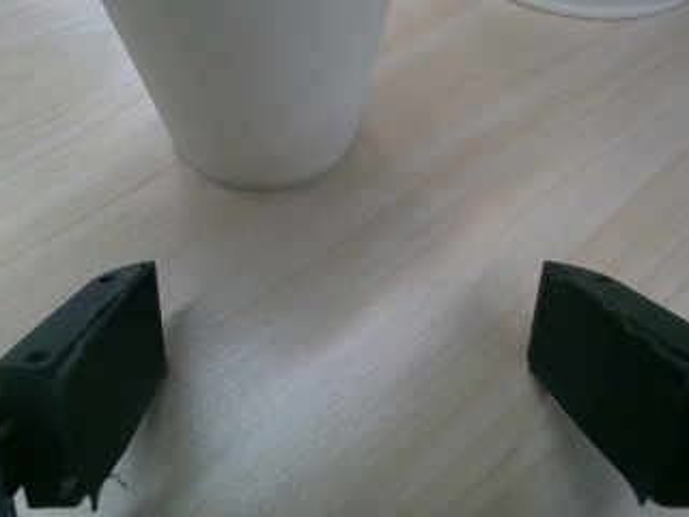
cup visible ... Yes.
